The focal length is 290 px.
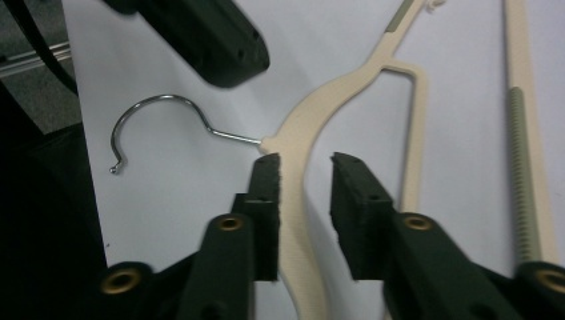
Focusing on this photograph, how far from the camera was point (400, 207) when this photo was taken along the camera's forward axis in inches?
4.88

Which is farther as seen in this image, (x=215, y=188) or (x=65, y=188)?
(x=65, y=188)

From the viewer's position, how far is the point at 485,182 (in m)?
0.136

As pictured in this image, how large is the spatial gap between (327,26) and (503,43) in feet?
0.365

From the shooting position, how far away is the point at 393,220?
0.217ft

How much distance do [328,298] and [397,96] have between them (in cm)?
11.5

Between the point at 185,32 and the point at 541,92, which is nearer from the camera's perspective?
the point at 185,32

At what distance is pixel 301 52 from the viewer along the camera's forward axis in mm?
178

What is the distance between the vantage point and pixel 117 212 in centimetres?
12.9

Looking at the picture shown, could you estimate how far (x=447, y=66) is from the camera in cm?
17.3

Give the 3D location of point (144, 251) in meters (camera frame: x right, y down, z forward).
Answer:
(-0.058, 0.038, 0.121)

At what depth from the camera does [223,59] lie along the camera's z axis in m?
0.097

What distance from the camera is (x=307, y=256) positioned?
0.101m

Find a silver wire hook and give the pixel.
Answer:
[164, 96]

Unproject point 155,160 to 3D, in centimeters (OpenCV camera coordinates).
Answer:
(-6.2, 0.0, 14.2)

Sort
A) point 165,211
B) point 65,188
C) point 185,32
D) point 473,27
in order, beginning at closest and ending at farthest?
1. point 185,32
2. point 165,211
3. point 473,27
4. point 65,188

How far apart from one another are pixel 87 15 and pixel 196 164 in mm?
148
